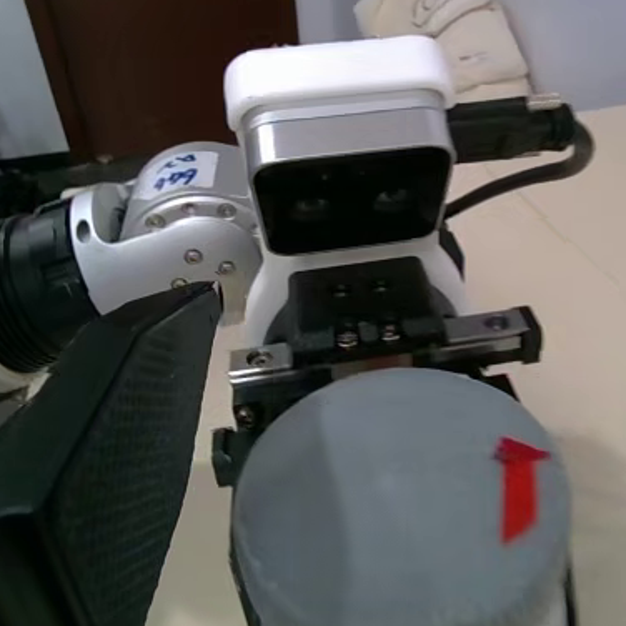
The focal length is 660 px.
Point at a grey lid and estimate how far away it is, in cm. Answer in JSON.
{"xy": [367, 515], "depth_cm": 8.4}
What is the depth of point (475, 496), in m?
0.085
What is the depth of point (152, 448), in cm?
7.6
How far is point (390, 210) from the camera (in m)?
0.143
